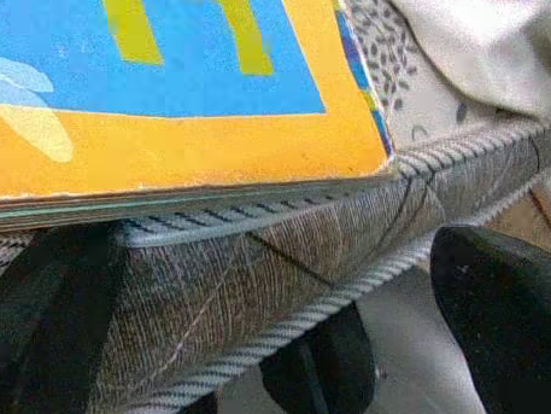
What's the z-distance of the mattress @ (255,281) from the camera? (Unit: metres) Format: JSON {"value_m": 0.124}
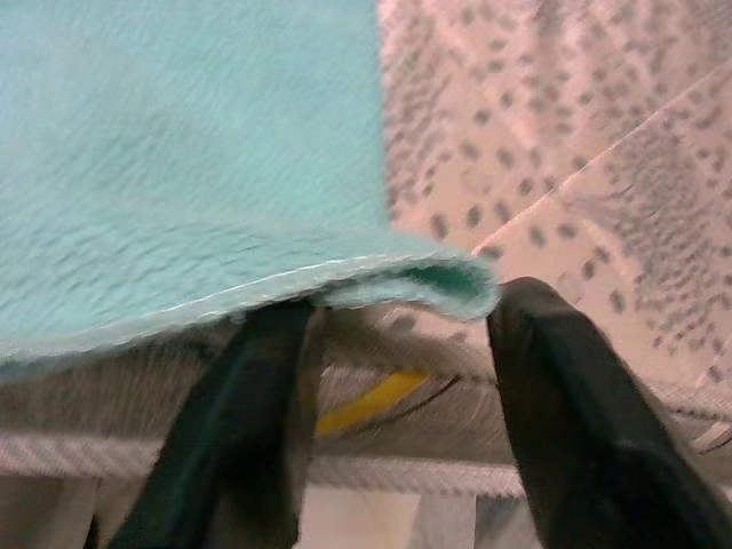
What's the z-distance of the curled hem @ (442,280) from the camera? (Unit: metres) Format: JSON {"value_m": 0.106}
